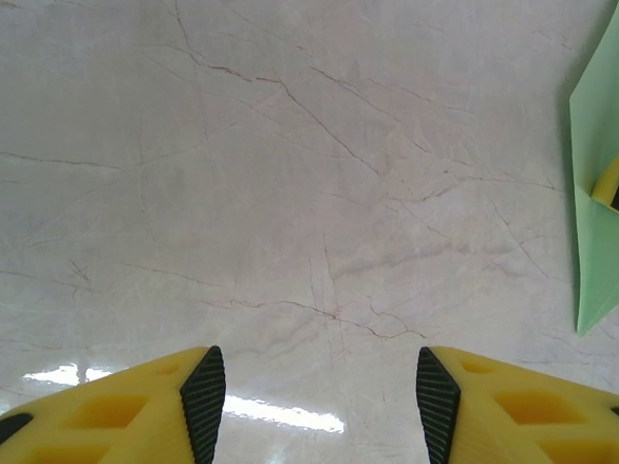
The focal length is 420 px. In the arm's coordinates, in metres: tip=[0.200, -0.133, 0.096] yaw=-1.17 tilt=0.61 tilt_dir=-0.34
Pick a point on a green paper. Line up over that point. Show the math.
Green paper: pixel (614, 104)
Going straight down, the gripper lands at: (232, 296)
Error right in the image ≈ 0.233 m
Error up in the image ≈ 0.097 m
Image right, in the arm's axes = (cos(yaw), sin(yaw)) = (cos(-1.17), sin(-1.17)) = (0.390, -0.921)
Image up, in the arm's axes = (-sin(yaw), cos(yaw)) = (0.921, 0.390)
Move = error right · image right + error up · image up = 0.233 · (0.390, -0.921) + 0.097 · (0.921, 0.390) = (0.180, -0.177) m
Target = tip + move = (0.200, -0.133) + (0.180, -0.177) = (0.380, -0.310) m
Distance to move = √(0.180² + (-0.177)²) = 0.252 m
Lined up already (within 0.02 m)? 0.252 ≥ 0.02, so no
